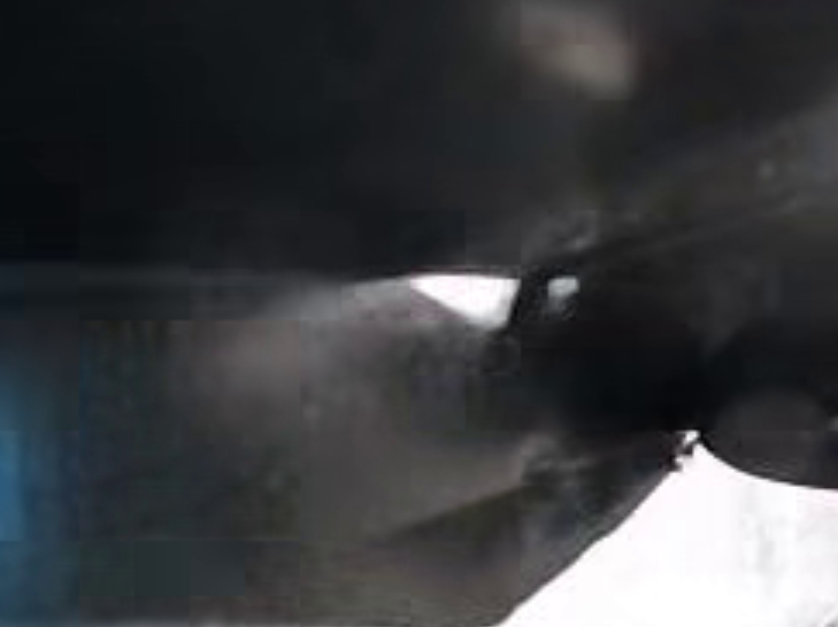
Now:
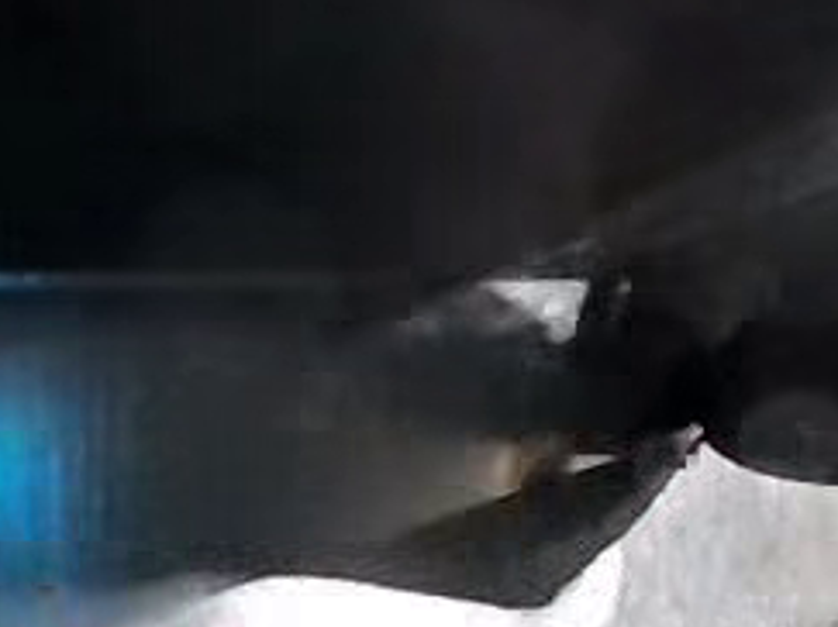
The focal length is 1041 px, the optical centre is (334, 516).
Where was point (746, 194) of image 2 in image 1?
on the gripper
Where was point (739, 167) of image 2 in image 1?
on the gripper
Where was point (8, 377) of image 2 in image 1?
moved
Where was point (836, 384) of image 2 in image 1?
on the gripper
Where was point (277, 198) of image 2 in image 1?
on the gripper
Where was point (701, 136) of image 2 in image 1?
on the gripper
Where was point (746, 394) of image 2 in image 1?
on the gripper
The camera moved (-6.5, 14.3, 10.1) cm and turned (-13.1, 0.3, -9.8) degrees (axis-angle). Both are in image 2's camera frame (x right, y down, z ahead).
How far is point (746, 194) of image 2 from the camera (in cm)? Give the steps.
Match in image 1: it moves with the camera, so can't triangulate
Depth ~ 8.4 cm
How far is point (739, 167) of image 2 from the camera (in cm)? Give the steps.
Match in image 1: it moves with the camera, so can't triangulate
Depth ~ 8.1 cm
